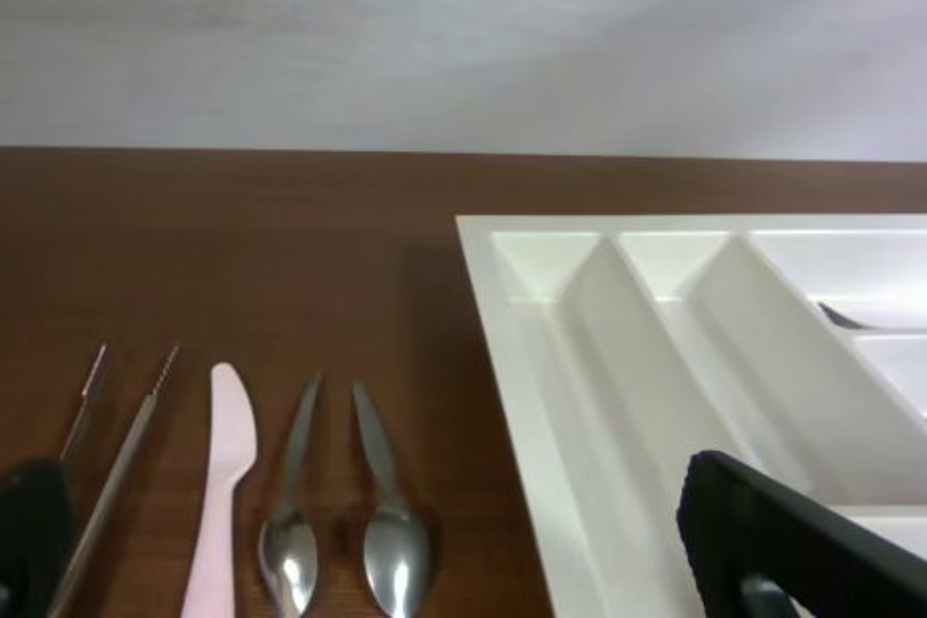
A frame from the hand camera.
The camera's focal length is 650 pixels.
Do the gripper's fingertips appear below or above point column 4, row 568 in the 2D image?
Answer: above
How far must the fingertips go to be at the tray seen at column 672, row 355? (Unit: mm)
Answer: 262
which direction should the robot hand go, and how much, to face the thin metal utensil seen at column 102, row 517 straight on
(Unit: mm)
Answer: left 120 / down 151
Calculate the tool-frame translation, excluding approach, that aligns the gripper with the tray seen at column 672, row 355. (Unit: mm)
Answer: right 143 / down 108
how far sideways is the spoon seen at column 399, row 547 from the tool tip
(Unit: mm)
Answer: right 8
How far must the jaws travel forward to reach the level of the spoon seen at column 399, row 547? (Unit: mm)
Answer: 108
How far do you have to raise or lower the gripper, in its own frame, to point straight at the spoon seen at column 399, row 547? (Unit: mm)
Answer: down 142
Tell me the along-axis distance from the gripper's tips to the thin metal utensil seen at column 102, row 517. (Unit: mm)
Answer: 131
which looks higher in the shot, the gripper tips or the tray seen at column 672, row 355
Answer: the tray seen at column 672, row 355
